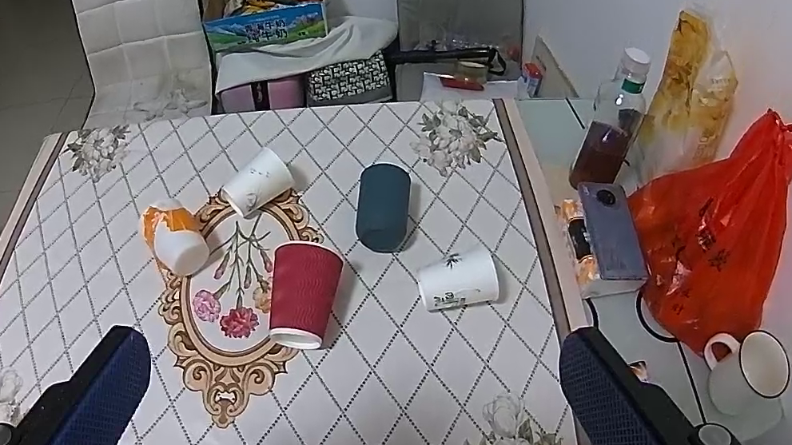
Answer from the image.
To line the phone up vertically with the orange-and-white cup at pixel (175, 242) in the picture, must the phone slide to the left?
Yes.

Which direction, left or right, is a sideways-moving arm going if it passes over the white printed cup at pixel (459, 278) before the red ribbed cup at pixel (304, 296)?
Left.

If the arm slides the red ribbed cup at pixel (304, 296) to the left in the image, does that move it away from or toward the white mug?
Away from.

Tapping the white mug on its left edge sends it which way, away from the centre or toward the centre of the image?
Away from the centre.

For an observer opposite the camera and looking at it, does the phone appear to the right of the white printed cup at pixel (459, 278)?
No.

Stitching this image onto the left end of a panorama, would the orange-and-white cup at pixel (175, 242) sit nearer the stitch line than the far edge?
No.

